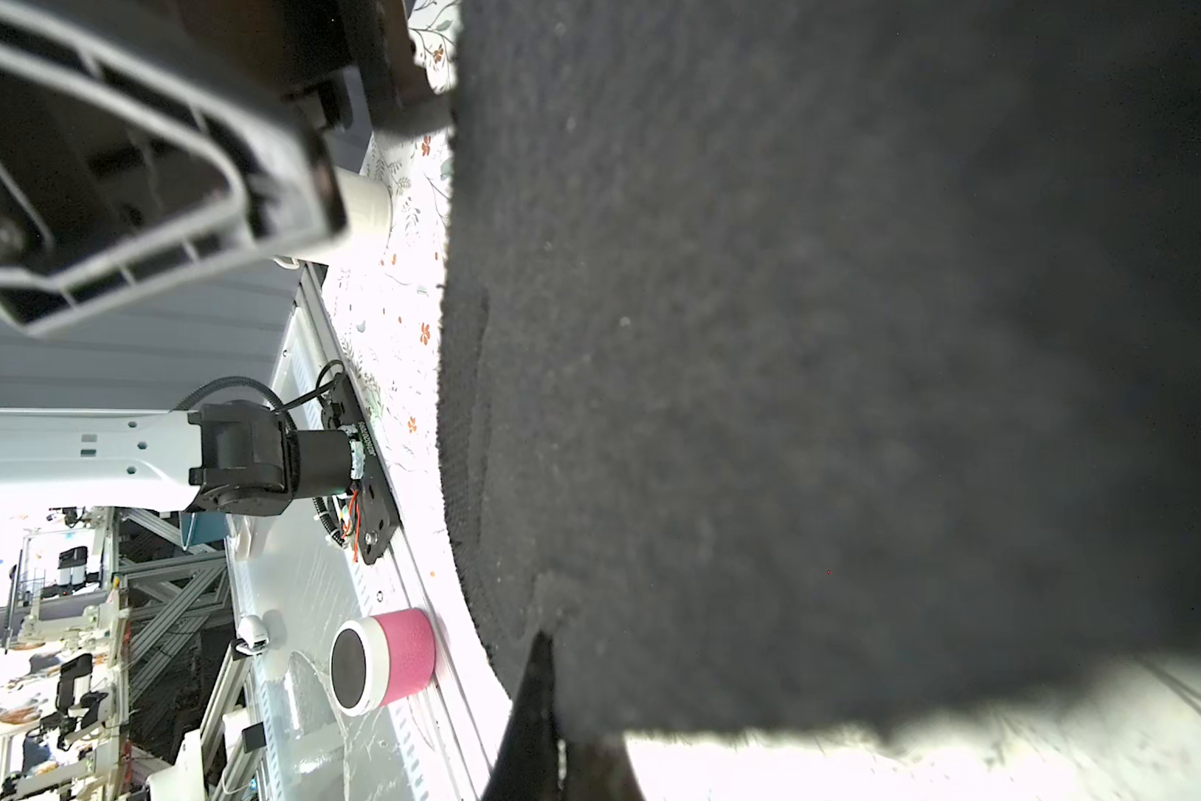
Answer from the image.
(1) Would the pink-sided round can at (x=383, y=658) go between two walls 0.03 meters apart? (Y/N)
Solution: N
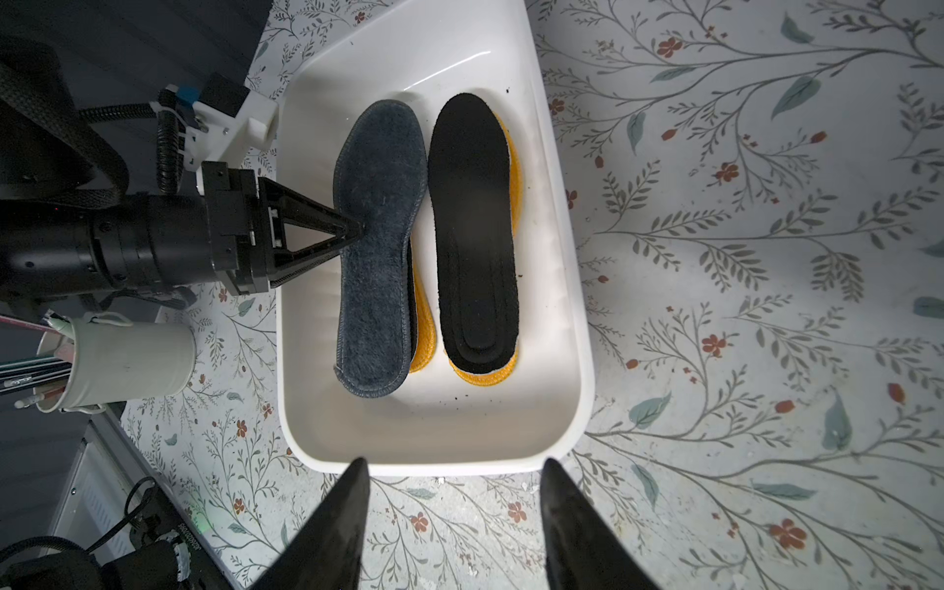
(2) Would the black insole at (x=472, y=230) go between two walls 0.03 meters apart? (Y/N)
Solution: N
